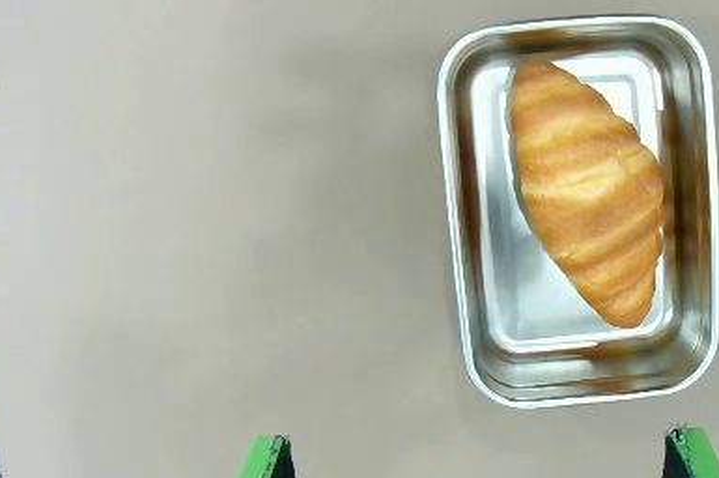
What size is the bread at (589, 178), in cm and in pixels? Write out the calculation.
Physical size ≈ 12.3 cm
Opposite edges: (579, 82), (606, 320)
Size in pixels = √((606 - 579)² + (320 - 82)²) = 240 px
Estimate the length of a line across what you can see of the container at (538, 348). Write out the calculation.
Physical size ≈ 13.4 cm
Opposite edges: (448, 220), (716, 200)
Size in pixels = √((716 - 448)² + (220 - 200)²) = 269 px
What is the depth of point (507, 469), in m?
0.40
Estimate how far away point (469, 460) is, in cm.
40.4
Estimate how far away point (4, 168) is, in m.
0.38
